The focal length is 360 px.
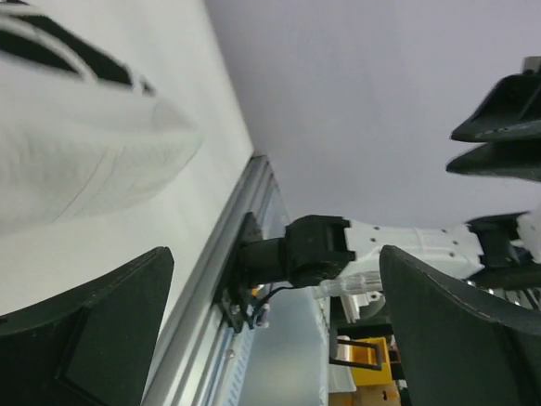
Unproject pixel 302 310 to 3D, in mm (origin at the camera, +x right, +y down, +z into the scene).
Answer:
(70, 242, 809)

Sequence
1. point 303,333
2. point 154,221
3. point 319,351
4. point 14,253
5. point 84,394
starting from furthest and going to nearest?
point 319,351 → point 303,333 → point 154,221 → point 14,253 → point 84,394

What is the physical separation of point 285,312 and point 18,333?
65.6cm

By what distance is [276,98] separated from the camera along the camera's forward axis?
71.0cm

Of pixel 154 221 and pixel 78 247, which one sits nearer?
pixel 78 247

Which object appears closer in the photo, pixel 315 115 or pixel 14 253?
pixel 14 253

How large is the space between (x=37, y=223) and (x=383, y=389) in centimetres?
356.7

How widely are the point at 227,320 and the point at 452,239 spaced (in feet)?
1.054

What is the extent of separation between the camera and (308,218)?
1.575 ft

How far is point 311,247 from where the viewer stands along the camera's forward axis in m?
0.457

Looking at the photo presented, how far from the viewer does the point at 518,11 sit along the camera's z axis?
581mm

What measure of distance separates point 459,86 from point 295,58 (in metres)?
0.301

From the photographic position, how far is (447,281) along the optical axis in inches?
3.95

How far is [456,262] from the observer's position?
0.476 metres

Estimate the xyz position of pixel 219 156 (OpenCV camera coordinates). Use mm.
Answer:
(-74, -67, 527)

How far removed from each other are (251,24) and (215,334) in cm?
52.6

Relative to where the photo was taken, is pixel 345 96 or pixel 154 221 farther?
pixel 345 96

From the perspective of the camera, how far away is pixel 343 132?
72.5 cm

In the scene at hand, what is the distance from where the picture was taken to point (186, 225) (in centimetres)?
40.0

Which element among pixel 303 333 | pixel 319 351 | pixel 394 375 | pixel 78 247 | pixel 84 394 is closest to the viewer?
pixel 84 394

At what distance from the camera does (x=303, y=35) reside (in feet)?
2.120

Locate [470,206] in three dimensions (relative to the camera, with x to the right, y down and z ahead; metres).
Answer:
(0.431, 0.008, 0.772)

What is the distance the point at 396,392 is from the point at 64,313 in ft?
11.904
